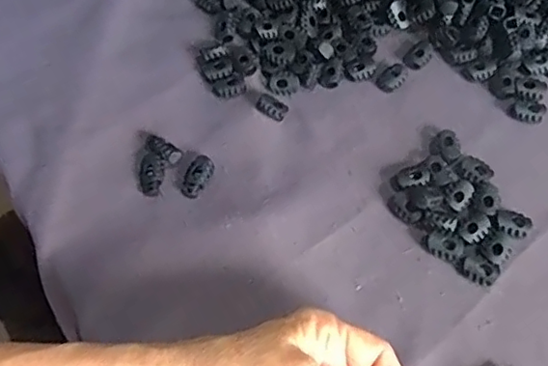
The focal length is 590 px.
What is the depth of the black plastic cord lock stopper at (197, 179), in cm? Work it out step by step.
Endpoints: (208, 156), (184, 196)
Physical size ~ 3.1 cm
Apparent size = sqrt((208 - 184)**2 + (196 - 156)**2) = 47 px
Depth = focal length * physical size / apparent size = 590 * 3.1 / 47 = 38.9 cm
